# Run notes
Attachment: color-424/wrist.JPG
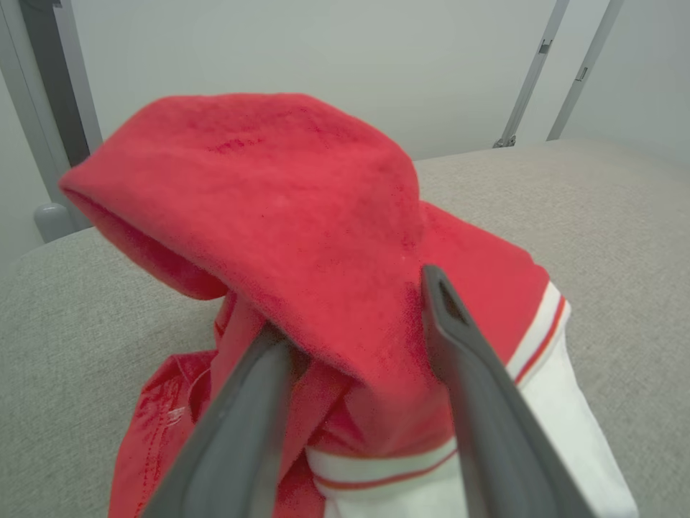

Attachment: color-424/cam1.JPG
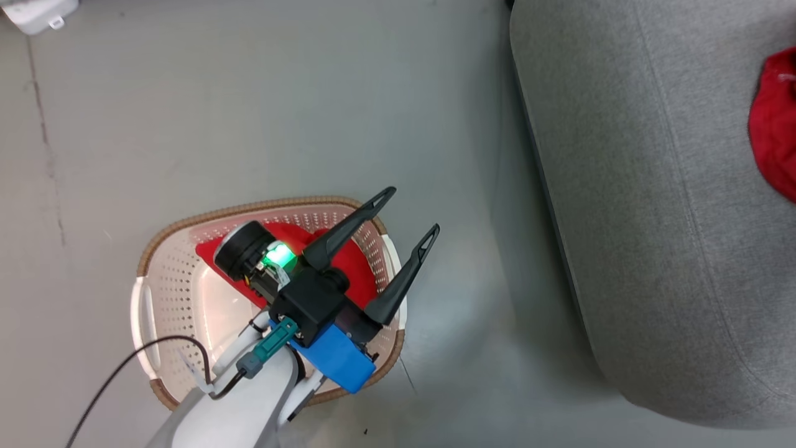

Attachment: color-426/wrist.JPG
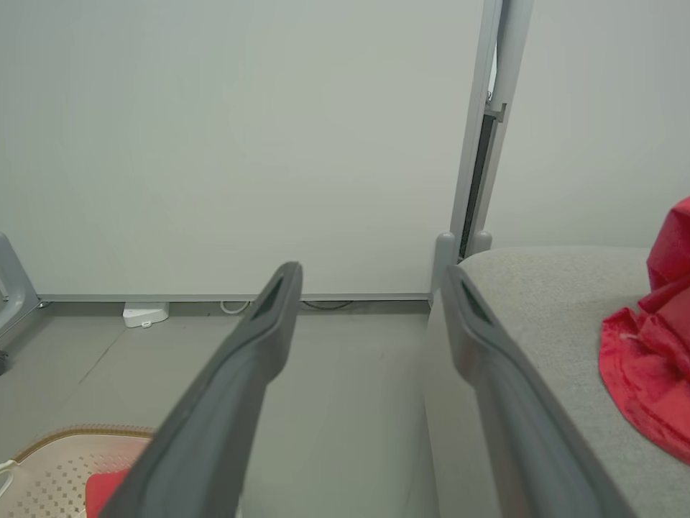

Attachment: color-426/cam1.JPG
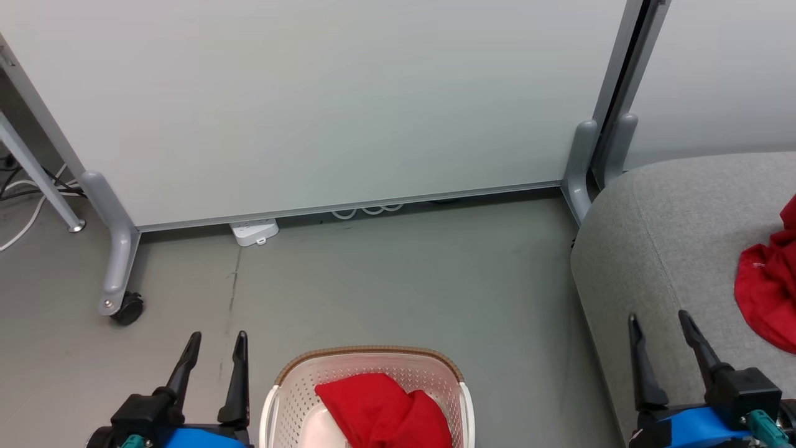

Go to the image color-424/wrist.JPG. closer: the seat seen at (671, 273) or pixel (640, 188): The seat seen at (671, 273)
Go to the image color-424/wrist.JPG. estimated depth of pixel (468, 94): 33.2 in
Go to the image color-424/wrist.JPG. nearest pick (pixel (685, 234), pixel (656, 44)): Pixel (685, 234)
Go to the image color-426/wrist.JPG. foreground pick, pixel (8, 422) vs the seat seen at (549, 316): The seat seen at (549, 316)
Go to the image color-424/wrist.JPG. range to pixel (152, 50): 17.6 in
